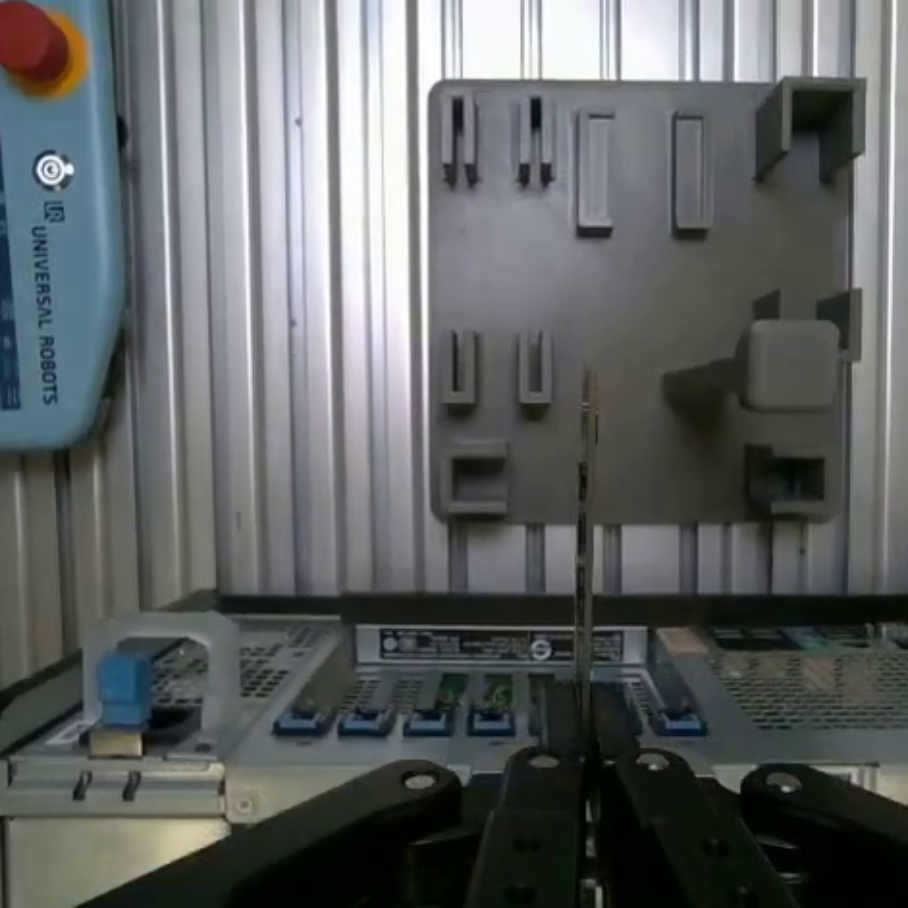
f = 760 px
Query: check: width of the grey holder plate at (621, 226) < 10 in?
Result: yes
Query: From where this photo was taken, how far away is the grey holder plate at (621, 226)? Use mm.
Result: 372
